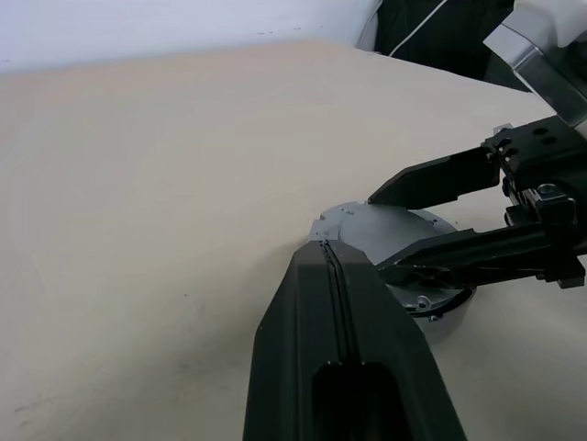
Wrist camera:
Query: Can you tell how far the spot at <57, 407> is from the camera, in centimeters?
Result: 14.5 centimeters
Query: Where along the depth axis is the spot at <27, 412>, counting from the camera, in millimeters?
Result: 143 millimeters
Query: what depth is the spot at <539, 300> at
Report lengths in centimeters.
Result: 20.7 centimeters
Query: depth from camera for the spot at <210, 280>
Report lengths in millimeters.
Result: 208 millimeters
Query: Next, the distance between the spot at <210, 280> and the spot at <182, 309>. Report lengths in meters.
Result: 0.024 meters
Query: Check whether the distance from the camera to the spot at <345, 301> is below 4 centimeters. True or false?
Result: false
